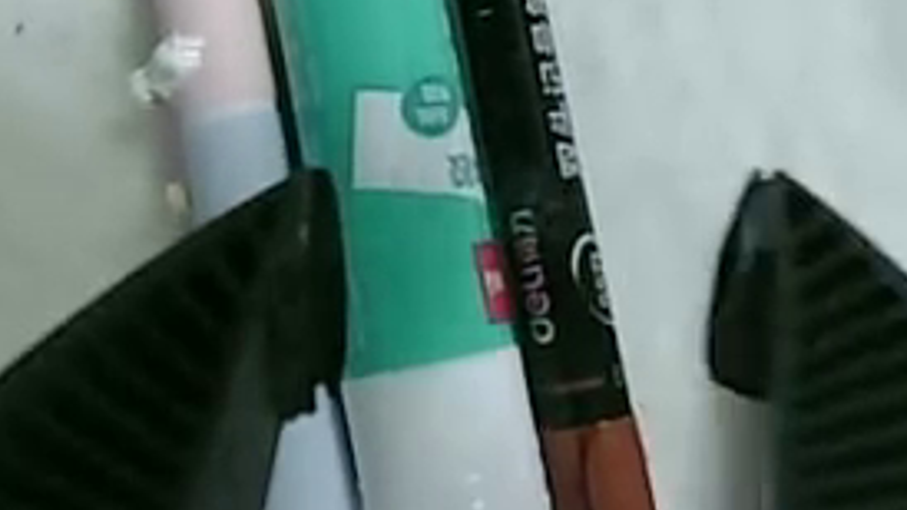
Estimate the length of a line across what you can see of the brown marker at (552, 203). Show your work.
Physical span ≈ 1.1 cm
Edge pixels: (494, 216), (588, 196)
Span in the image = √((588 − 494)² + (216 − 196)²) = 96 px
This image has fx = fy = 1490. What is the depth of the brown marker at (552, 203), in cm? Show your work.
Depth = focal length × physical span / span in the image = 1490 × 1.1 / 96 = 17.1 cm
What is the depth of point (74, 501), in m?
0.10
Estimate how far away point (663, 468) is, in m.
0.18
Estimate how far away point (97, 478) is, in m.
0.10
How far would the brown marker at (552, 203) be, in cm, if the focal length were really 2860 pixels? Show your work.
Depth = focal length × physical span / span in the image = 2860 × 1.1 / 96 = 32.8 cm
